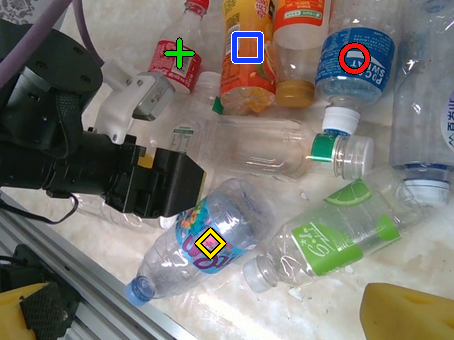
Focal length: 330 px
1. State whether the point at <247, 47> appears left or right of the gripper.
right
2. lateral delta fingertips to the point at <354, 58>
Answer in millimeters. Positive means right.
124
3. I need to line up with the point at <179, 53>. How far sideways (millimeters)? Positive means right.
-36
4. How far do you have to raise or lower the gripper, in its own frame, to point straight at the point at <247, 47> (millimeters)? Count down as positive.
-44
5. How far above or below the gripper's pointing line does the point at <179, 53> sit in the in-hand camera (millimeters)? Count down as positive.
-31
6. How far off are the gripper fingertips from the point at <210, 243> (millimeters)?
220
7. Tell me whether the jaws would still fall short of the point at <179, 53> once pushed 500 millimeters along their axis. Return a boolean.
false
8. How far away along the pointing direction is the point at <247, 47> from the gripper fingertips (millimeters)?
301
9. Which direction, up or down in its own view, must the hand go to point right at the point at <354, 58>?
up
